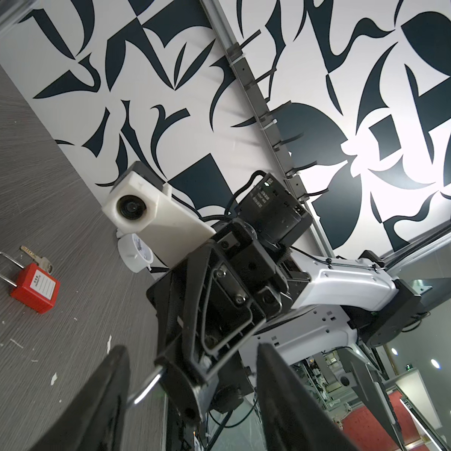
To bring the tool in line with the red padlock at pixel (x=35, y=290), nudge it left.
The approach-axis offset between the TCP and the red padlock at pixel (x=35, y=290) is 16.7 cm.
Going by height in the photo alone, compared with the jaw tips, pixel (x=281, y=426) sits lower.
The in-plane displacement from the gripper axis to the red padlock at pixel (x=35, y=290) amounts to 17.8 cm to the left and 11.7 cm down.
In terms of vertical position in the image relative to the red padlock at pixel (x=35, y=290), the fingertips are further down.
